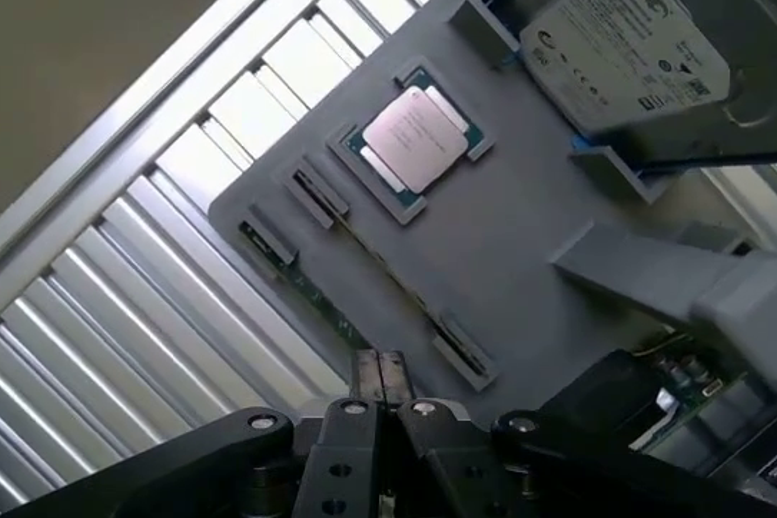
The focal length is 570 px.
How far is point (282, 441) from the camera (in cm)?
10.2
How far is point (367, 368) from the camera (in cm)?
14.2
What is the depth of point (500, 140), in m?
0.29
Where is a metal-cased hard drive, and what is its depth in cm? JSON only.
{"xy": [650, 17], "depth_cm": 18.2}
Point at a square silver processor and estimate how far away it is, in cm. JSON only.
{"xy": [417, 139], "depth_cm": 27.8}
